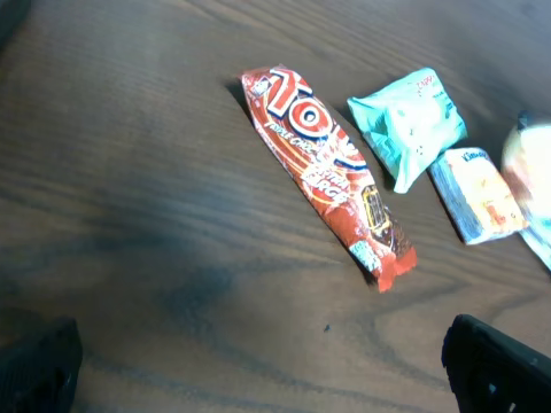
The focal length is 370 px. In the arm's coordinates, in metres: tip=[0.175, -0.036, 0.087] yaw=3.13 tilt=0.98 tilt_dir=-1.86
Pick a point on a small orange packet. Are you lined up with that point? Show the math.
Small orange packet: at (476, 196)
Spot straight below the gripper: (171, 362)
Error right in the image: about 0.215 m
Error up in the image: about 0.123 m
Image right, in the arm's axes = (cos(yaw), sin(yaw)) = (cos(3.13), sin(3.13)) = (-1.000, 0.012)
Image up, in the arm's axes = (-sin(yaw), cos(yaw)) = (-0.012, -1.000)
Move = error right * image right + error up * image up = 0.215 * (-1.000, 0.012) + 0.123 * (-0.012, -1.000) = (-0.216, -0.120) m
Target = tip + move = (0.175, -0.036) + (-0.216, -0.120) = (-0.041, -0.156) m
Length of the move = sqrt((-0.216)^2 + (-0.120)^2) = 0.247 m
Lined up (within 0.02 m)? 0.247 >= 0.02, so no
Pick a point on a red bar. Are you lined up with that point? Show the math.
Red bar: at (326, 172)
Spot straight below the gripper: (171, 362)
Error right in the image: about 0.081 m
Error up in the image: about 0.113 m
Image right, in the arm's axes = (cos(yaw), sin(yaw)) = (cos(3.13), sin(3.13)) = (-1.000, 0.012)
Image up, in the arm's axes = (-sin(yaw), cos(yaw)) = (-0.012, -1.000)
Move = error right * image right + error up * image up = 0.081 * (-1.000, 0.012) + 0.113 * (-0.012, -1.000) = (-0.082, -0.112) m
Target = tip + move = (0.175, -0.036) + (-0.082, -0.112) = (0.093, -0.148) m
Length of the move = sqrt((-0.082)^2 + (-0.112)^2) = 0.139 m
Lined up (within 0.02 m)? 0.139 >= 0.02, so no
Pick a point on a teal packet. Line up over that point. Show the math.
Teal packet: at (411, 122)
Spot straight below the gripper: (171, 362)
Error right in the image: about 0.156 m
Error up in the image: about 0.173 m
Image right, in the arm's axes = (cos(yaw), sin(yaw)) = (cos(3.13), sin(3.13)) = (-1.000, 0.012)
Image up, in the arm's axes = (-sin(yaw), cos(yaw)) = (-0.012, -1.000)
Move = error right * image right + error up * image up = 0.156 * (-1.000, 0.012) + 0.173 * (-0.012, -1.000) = (-0.158, -0.171) m
Target = tip + move = (0.175, -0.036) + (-0.158, -0.171) = (0.017, -0.207) m
Length of the move = sqrt((-0.158)^2 + (-0.171)^2) = 0.233 m
Lined up before the move (within 0.02 m)? 0.233 >= 0.02, so no
